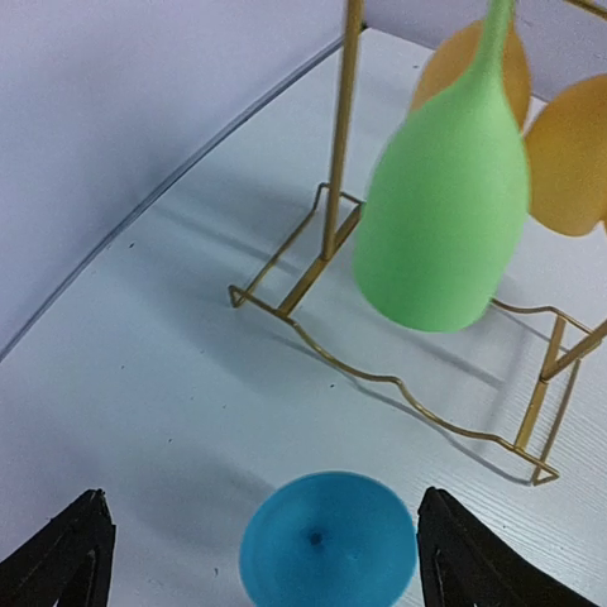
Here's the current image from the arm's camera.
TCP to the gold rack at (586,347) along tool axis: 161 mm.
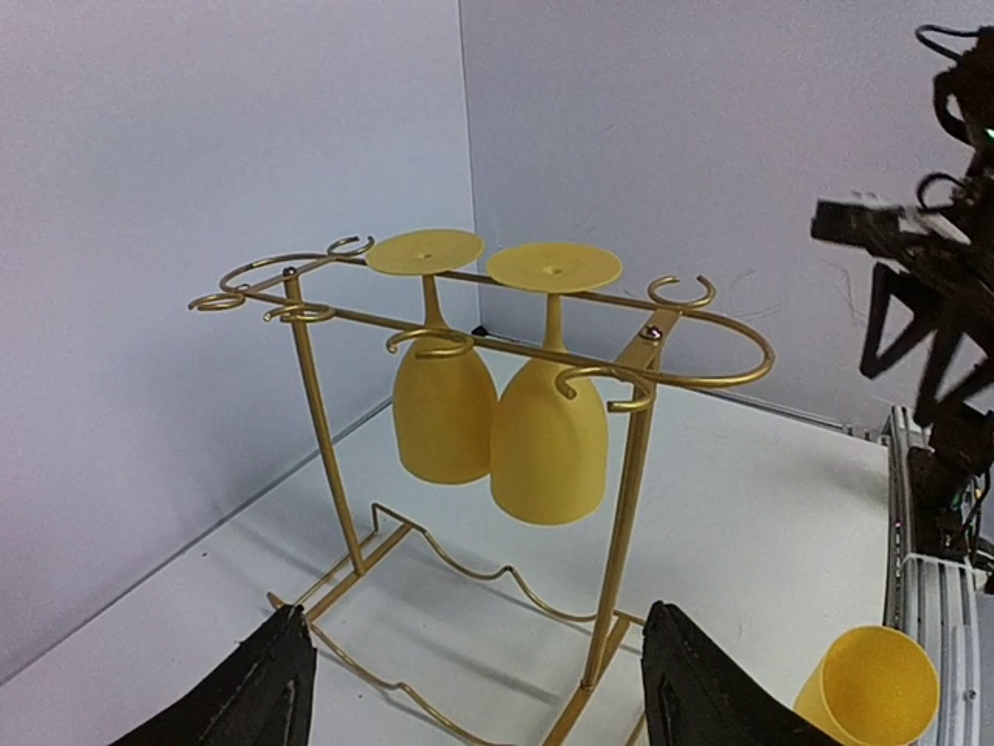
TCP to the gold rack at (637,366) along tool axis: 113 mm.
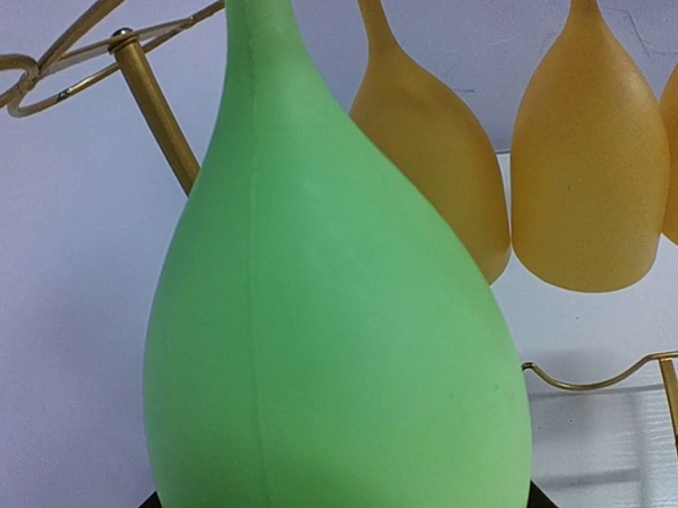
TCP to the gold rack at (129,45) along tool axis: 62 mm.
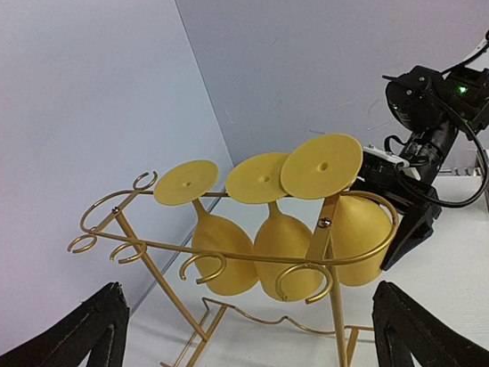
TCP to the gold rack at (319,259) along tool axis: 72 mm.
